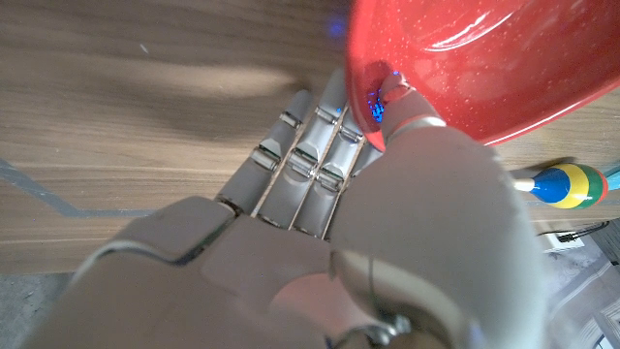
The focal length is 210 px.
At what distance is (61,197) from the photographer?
21.9cm

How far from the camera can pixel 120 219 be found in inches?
10.66

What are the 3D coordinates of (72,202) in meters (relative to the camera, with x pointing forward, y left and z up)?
(0.228, 0.256, -0.020)

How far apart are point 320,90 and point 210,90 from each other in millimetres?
74

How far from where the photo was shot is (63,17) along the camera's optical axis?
10.4 centimetres

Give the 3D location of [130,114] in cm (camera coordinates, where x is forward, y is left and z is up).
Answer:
(15.1, 12.9, 4.4)

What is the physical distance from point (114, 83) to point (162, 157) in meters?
0.069

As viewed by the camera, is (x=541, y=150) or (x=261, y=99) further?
(x=541, y=150)

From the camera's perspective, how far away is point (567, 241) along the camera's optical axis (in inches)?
26.65

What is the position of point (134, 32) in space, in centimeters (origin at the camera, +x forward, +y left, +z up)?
(11.2, 9.4, 7.2)

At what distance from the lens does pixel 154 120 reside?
0.158 metres

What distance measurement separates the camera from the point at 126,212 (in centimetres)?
25.8

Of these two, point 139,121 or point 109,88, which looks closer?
point 109,88

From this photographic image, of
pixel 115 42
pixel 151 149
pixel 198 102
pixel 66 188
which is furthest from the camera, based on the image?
pixel 66 188

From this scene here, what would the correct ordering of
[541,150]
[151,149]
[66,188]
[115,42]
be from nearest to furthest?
[115,42] → [151,149] → [66,188] → [541,150]

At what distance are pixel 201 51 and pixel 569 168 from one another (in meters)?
0.429

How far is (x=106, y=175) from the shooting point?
0.656 feet

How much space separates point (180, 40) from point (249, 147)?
0.290ft

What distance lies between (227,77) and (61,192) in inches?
8.61

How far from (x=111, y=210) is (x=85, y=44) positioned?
20.4 cm

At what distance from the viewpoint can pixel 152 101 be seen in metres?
0.145

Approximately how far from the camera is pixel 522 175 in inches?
12.23

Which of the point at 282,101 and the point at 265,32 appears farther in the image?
the point at 282,101
